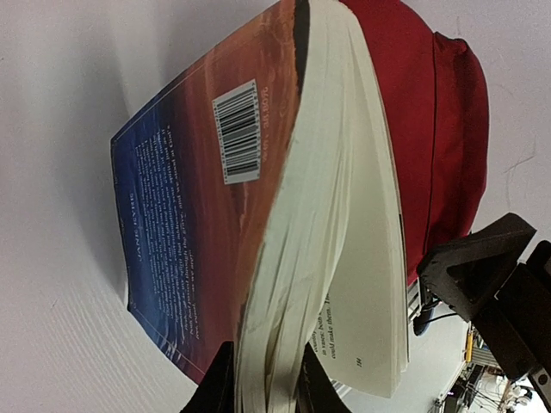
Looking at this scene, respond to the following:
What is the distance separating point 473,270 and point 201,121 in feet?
0.523

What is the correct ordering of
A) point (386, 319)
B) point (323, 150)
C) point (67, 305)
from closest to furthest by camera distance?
point (323, 150)
point (386, 319)
point (67, 305)

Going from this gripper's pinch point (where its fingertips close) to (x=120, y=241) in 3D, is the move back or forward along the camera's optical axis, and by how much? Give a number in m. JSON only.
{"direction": "forward", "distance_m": 0.131}

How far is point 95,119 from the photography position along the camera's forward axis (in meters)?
0.213

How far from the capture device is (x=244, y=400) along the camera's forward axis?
2.39 inches

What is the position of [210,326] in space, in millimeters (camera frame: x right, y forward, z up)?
(-24, 112, -52)

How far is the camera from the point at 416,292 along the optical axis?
49.2cm

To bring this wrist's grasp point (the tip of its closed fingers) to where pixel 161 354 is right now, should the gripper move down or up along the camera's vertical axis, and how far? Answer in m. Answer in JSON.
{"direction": "down", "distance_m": 0.094}

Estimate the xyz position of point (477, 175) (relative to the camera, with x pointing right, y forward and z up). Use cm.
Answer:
(21.0, 24.3, 2.5)

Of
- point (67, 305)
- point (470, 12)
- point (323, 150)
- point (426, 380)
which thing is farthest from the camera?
point (426, 380)

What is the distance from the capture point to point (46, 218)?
0.189 metres

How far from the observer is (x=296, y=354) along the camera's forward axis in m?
0.061

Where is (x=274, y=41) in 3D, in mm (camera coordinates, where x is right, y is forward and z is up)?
(2, 70, 42)

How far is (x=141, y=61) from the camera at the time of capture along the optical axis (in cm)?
23.3

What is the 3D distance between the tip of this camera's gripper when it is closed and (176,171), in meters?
0.079

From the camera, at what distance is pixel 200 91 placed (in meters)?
0.102

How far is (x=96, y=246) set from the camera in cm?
21.3

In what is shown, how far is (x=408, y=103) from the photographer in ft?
0.735

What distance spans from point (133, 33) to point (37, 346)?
29.6cm

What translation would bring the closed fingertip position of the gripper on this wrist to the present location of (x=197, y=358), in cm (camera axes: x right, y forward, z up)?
(-3.4, 2.8, -2.2)

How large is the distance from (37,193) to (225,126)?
0.646ft

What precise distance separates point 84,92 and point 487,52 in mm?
724

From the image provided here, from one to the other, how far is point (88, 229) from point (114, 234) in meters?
0.023

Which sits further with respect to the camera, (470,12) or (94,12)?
(470,12)

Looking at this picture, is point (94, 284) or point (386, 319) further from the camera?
point (94, 284)

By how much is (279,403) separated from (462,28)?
0.747 meters

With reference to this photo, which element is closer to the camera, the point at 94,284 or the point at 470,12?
the point at 94,284
